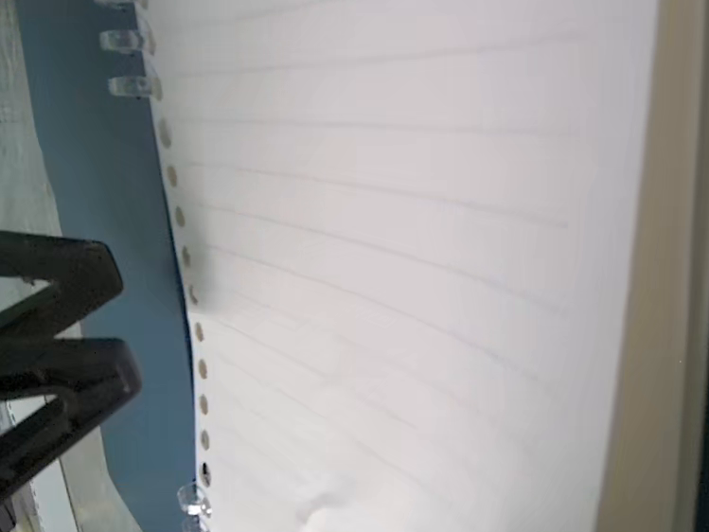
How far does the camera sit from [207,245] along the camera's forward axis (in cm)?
16.2

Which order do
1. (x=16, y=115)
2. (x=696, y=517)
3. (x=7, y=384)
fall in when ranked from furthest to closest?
1. (x=16, y=115)
2. (x=7, y=384)
3. (x=696, y=517)

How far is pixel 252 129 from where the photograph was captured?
133mm

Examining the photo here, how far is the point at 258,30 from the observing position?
0.124 metres

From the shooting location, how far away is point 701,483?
69mm

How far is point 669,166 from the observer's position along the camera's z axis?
0.206 feet

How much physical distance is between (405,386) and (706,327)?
0.053 meters

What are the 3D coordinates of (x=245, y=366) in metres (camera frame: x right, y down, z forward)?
(-0.024, 0.023, 0.159)

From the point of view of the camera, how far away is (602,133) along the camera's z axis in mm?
68

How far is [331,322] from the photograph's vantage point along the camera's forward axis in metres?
0.122

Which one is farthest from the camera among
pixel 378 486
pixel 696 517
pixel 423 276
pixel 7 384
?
pixel 7 384

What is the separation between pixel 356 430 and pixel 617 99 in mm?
77

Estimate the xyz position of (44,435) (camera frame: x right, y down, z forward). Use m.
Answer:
(-0.067, 0.036, 0.159)

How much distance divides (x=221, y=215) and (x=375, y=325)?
2.24 inches

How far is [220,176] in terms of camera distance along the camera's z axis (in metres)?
0.150

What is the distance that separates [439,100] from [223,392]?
0.109m

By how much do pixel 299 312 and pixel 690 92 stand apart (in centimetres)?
8.7

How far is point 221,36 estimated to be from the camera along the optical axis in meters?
0.136

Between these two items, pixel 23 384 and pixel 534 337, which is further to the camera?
pixel 23 384

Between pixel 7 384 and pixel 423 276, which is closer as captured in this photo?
pixel 423 276

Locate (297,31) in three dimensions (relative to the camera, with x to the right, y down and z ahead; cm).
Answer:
(-0.8, -3.6, 11.4)

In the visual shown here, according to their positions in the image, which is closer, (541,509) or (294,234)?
(541,509)
